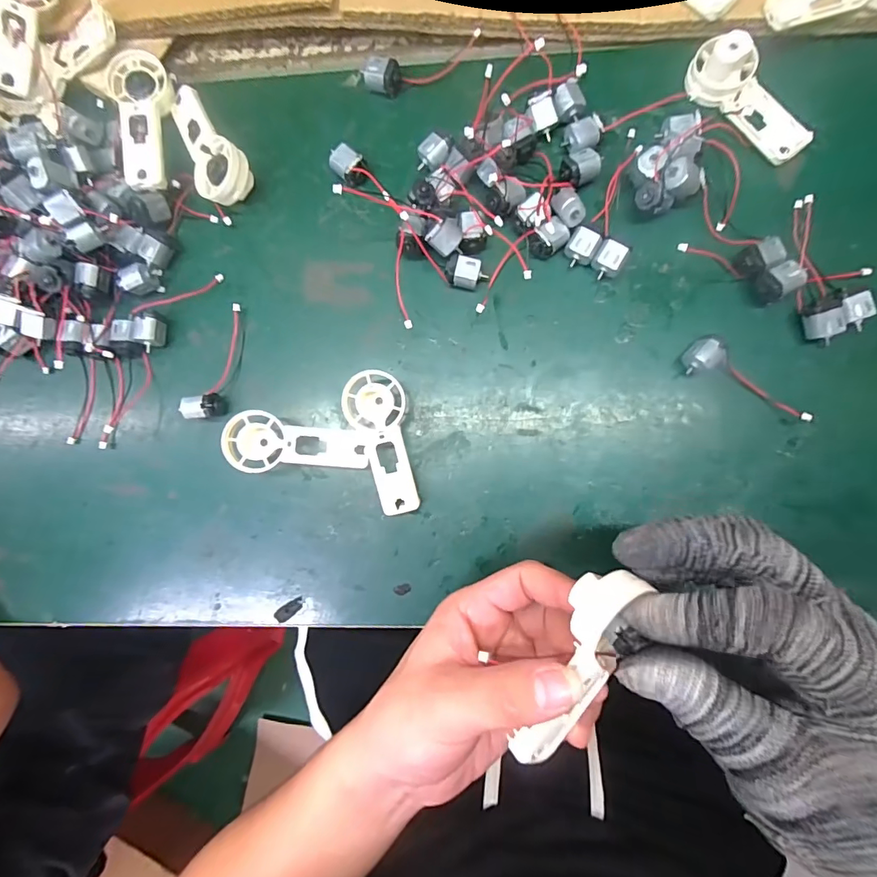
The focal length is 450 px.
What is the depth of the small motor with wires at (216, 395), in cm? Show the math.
Opposite edges: (240, 305), (181, 416)
Real size ≈ 8.8 cm
Apparent size = √((240 - 181)² + (416 - 305)²) = 126 px
Depth = focal length × real size / apparent size = 450 × 8.8 / 126 = 31.4 cm
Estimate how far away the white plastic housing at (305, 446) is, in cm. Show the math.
Opposite edges: (220, 441), (364, 441)
Real size ≈ 9.7 cm
Apparent size = 364 - 220 = 144 px
Depth = focal length × real size / apparent size = 450 × 9.7 / 144 = 30.3 cm
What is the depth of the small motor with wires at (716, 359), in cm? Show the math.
Opposite edges: (677, 362), (813, 416)
Real size ≈ 9.3 cm
Apparent size = √((813 - 677)² + (416 - 362)²) = 146 px
Depth = focal length × real size / apparent size = 450 × 9.3 / 146 = 28.7 cm
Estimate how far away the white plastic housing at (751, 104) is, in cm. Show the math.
Opposite edges: (703, 42), (781, 165)
Real size ≈ 9.7 cm
Apparent size = √((781 - 703)² + (165 - 42)²) = 146 px
Depth = focal length × real size / apparent size = 450 × 9.7 / 146 = 29.9 cm
